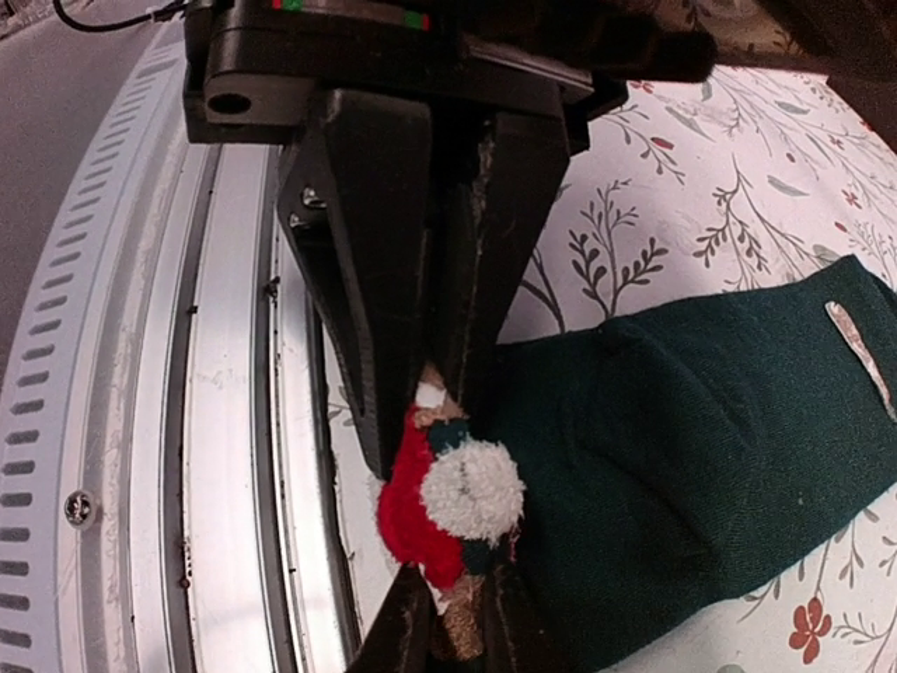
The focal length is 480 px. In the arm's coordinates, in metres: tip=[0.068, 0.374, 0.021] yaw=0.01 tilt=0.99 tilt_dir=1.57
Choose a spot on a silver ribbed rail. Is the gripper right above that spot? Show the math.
Silver ribbed rail: at (210, 421)
Going straight down, the gripper lands at: (457, 579)
Gap right in the image ≈ -0.070 m
Gap up in the image ≈ 0.041 m
Image right, in the arm's axes = (cos(yaw), sin(yaw)) = (cos(0.01), sin(0.01)) = (1.000, 0.010)
Image up, in the arm's axes = (-sin(yaw), cos(yaw)) = (-0.010, 1.000)
Move = gap right · image right + gap up · image up = -0.070 · (1.000, 0.010) + 0.041 · (-0.010, 1.000) = (-0.070, 0.040) m
Goal = tip + move = (0.068, 0.374) + (-0.070, 0.040) = (-0.002, 0.414) m
Length of the move = √((-0.070)² + 0.040²) = 0.081 m
Lined up (within 0.02 m)? 0.081 ≥ 0.02, so no
